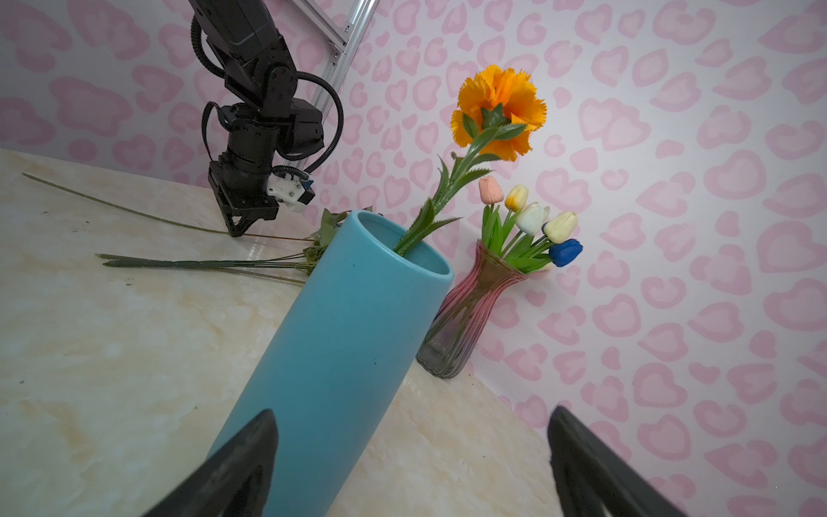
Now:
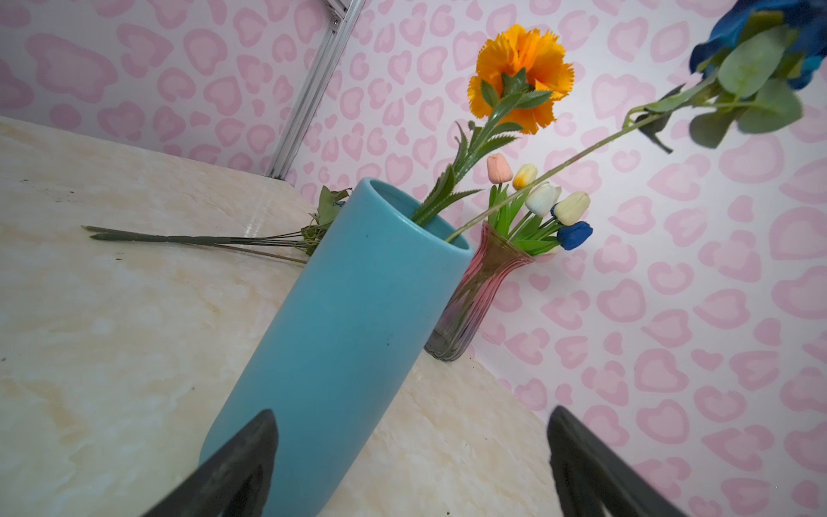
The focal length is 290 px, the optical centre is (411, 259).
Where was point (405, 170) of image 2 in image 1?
[402, 191]
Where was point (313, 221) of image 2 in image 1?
[314, 243]
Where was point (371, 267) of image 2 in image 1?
[356, 293]
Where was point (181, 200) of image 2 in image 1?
[188, 226]
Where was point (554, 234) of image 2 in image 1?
[546, 251]
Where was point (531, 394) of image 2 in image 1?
[531, 411]
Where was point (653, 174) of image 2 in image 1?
[640, 191]
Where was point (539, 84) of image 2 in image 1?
[515, 118]
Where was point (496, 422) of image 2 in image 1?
[495, 440]
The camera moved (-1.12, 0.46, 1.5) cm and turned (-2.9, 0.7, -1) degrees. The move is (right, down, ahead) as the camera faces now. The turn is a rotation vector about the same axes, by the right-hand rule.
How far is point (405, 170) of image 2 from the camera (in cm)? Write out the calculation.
Same point in image 1: (402, 191)
Lens distortion: small
Corrected for the turn = (402, 191) rotated by (2.9, -0.7, 1) degrees = (400, 175)
Disparity in x = 400 - 405 = -5 px, too small to triangulate
Depth by eye ≈ 65.1 cm
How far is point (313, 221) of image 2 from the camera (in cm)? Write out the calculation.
Same point in image 1: (314, 243)
Lens distortion: small
Corrected for the turn = (314, 243) rotated by (2.9, -0.7, 1) degrees = (310, 226)
Disparity in y = 226 - 221 = 5 px, too small to triangulate
Depth by eye ≈ 63.7 cm
